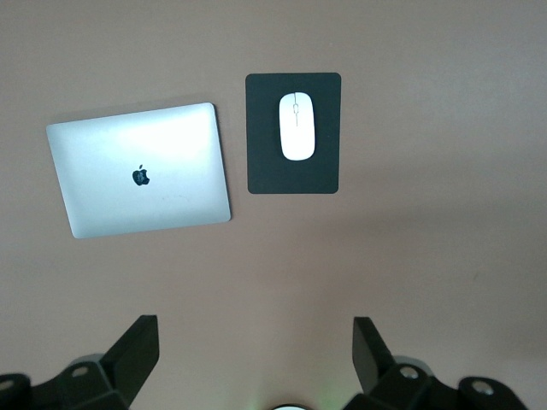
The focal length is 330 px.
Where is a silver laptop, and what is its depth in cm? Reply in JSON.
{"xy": [139, 171], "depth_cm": 59.4}
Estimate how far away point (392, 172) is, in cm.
59.5
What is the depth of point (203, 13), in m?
0.548
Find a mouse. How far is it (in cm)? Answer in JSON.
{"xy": [297, 125], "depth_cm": 56.1}
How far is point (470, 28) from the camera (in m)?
0.547
